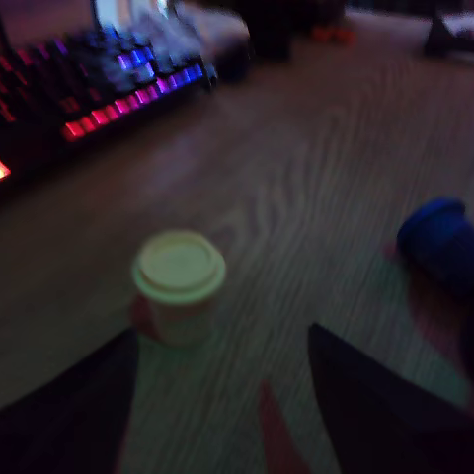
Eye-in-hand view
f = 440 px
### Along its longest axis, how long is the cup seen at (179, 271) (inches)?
approx. 1.9 in

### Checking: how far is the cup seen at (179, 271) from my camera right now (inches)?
approx. 7.0 in

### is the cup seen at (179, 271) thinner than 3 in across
yes

